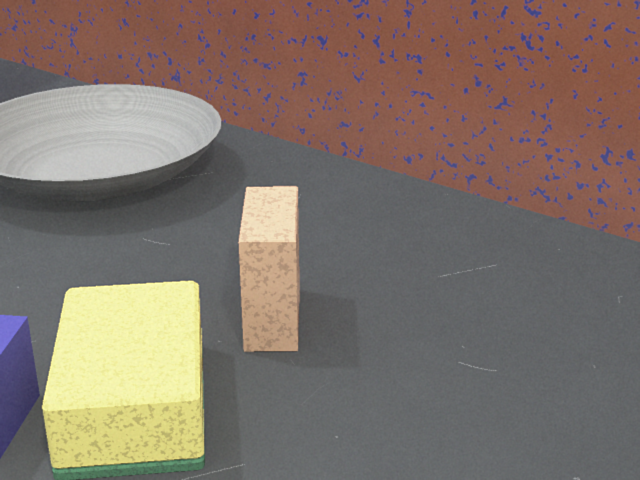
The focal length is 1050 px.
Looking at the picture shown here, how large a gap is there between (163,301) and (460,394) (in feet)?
0.506

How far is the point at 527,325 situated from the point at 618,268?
92 mm

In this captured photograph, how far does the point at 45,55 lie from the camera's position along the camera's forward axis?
46.46 inches

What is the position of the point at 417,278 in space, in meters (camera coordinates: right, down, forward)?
(0.058, 0.023, 0.621)

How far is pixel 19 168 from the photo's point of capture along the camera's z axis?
755 mm

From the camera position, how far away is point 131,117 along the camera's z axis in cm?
81.4

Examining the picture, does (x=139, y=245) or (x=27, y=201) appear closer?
(x=139, y=245)

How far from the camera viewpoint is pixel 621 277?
2.036 feet

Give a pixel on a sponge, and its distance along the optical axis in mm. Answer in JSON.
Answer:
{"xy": [127, 382], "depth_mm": 458}

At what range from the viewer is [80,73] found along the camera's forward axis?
1.154 metres

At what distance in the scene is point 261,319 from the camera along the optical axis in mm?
543

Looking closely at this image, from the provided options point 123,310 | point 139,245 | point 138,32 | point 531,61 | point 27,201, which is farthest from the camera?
point 138,32

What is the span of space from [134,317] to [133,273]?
0.126 meters

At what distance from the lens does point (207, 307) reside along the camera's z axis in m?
0.593

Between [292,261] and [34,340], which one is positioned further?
[34,340]

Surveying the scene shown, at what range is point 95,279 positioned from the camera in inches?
24.50

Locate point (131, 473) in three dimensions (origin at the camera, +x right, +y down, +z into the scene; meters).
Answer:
(-0.083, 0.103, 0.464)

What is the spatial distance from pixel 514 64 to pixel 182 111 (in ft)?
0.855
